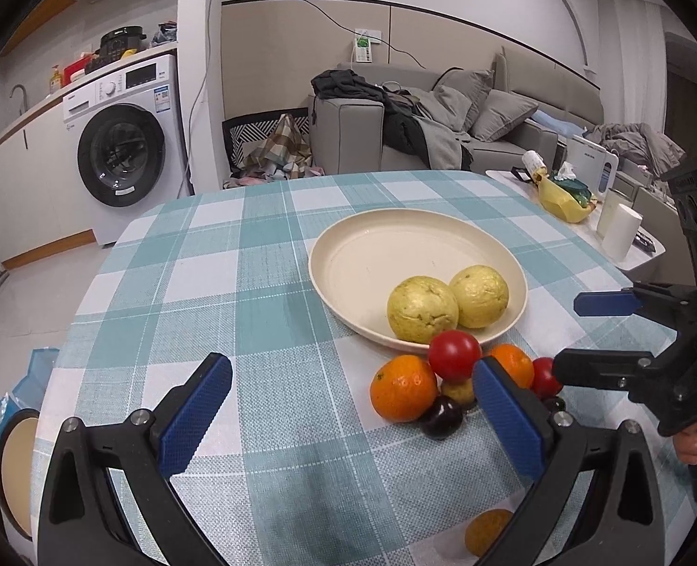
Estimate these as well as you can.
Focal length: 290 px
The estimated depth of the point at (x=268, y=31) from the camera is 1.5 m.
The actual distance between the point at (x=268, y=31) and the point at (x=447, y=463) is close to 2.5 m.
In the comparison between the point at (x=447, y=463) and the point at (x=116, y=222), the closer to the camera is the point at (x=447, y=463).
